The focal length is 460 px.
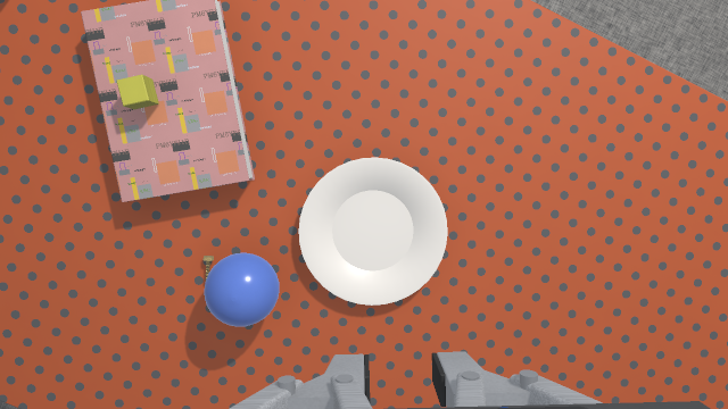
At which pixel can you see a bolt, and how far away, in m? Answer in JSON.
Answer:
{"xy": [208, 264], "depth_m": 0.446}

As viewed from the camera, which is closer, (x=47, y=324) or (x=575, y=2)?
(x=47, y=324)

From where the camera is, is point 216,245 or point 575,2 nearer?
point 216,245

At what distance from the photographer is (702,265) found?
47.2cm

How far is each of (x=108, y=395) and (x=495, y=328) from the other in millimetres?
395

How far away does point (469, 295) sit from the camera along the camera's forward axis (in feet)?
1.52

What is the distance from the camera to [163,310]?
454mm

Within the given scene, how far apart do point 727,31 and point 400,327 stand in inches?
47.00

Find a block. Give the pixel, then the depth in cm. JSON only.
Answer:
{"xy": [138, 92], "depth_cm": 39.0}

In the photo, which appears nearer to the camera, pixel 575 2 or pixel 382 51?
pixel 382 51

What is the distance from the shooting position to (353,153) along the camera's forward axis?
0.45 metres

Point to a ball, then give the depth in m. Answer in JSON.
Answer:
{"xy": [241, 290], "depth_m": 0.389}

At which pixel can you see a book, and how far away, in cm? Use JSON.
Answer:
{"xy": [187, 92], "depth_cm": 41.3}

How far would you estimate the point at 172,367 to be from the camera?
458 mm

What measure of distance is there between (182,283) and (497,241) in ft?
1.04

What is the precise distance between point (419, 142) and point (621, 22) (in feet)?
3.08

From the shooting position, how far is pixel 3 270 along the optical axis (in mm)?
445

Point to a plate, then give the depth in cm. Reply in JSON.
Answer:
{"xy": [373, 231], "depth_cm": 45.2}

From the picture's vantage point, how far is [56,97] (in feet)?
1.43

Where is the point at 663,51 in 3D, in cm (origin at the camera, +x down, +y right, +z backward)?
(-37.0, 72.5, -110.8)

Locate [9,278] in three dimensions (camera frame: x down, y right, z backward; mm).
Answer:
(73, -345, -446)

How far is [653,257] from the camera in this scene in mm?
469
